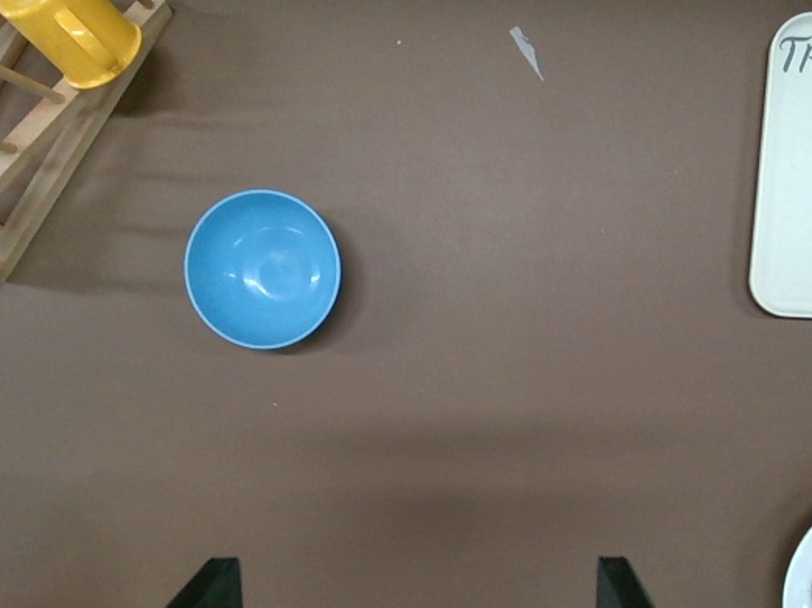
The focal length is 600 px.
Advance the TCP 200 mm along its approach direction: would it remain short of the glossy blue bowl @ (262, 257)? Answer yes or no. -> Yes.
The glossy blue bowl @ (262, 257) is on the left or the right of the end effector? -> Left.
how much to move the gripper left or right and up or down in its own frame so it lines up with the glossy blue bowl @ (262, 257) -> Left: 170 mm / up: 106 mm.
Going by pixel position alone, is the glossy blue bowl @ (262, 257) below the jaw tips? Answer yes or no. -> No.
